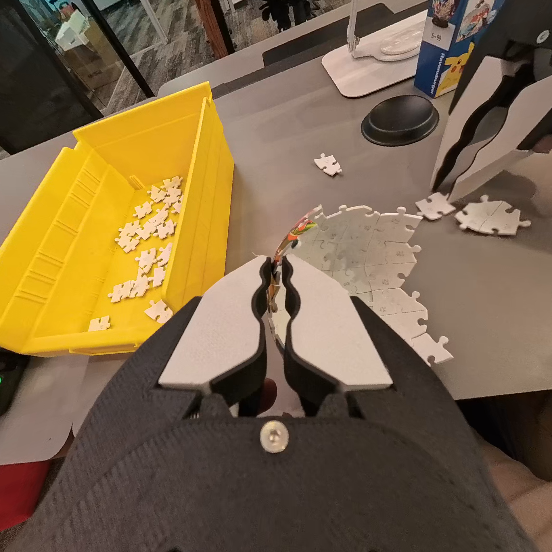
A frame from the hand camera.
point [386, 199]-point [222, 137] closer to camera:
point [386, 199]
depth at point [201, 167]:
9 inches
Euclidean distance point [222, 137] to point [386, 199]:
9 inches
